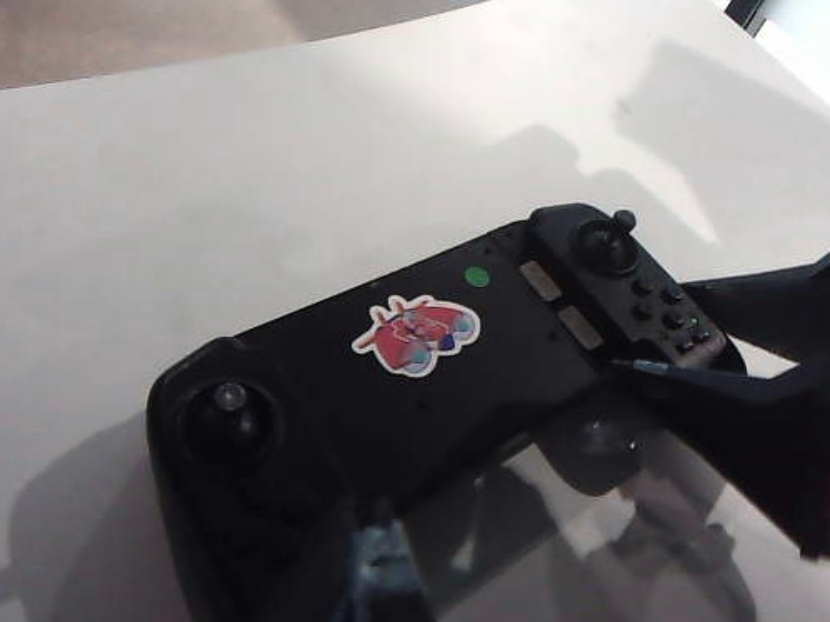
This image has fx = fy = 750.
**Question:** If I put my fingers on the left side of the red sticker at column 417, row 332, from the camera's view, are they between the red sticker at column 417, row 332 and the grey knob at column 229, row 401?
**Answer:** yes

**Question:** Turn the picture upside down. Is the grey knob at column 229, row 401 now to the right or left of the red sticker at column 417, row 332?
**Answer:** right

